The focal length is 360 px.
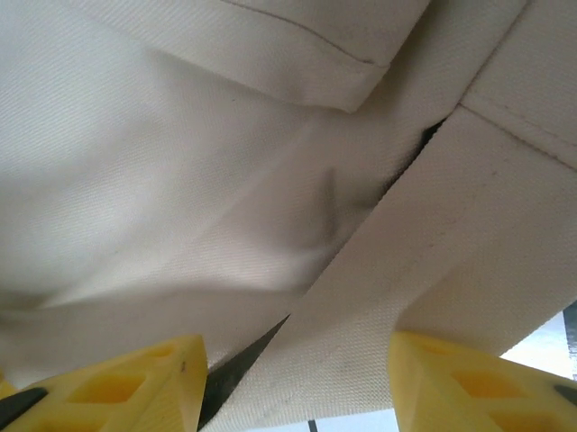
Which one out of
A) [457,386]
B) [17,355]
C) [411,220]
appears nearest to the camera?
[457,386]

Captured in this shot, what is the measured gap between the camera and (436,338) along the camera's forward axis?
0.269ft

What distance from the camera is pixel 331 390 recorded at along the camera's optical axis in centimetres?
9.2

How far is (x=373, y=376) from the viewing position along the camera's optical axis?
0.295 feet

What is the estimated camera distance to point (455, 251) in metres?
0.084

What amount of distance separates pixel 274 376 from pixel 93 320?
0.268ft

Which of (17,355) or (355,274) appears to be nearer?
(355,274)

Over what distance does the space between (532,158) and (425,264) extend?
0.109ft

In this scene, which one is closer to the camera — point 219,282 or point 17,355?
point 219,282

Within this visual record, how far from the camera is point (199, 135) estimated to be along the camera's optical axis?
0.107m

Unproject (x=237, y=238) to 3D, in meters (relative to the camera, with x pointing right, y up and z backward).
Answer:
(-0.016, -0.006, -0.110)

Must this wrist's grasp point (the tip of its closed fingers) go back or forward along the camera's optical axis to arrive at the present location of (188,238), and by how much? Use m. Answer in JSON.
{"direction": "forward", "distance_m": 0.024}

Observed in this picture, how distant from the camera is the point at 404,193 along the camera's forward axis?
87 millimetres

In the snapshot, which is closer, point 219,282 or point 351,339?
point 351,339

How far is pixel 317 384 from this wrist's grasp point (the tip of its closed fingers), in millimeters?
10

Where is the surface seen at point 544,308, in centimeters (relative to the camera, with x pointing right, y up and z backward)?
(5.8, -2.0, -8.0)

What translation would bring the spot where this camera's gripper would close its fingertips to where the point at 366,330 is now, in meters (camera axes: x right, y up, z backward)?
(0.018, 0.007, 0.004)

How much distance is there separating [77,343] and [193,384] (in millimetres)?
78

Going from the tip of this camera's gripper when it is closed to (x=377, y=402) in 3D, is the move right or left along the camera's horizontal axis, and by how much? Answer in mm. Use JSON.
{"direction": "right", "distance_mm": 21}

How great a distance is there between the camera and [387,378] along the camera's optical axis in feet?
0.300

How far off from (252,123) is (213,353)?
72mm

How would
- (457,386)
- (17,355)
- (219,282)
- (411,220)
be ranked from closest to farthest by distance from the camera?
(457,386) < (411,220) < (219,282) < (17,355)

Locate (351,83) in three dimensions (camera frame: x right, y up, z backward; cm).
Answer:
(1.5, 3.2, -8.4)

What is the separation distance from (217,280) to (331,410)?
0.169 ft

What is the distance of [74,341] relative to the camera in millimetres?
136

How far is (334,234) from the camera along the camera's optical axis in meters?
0.102
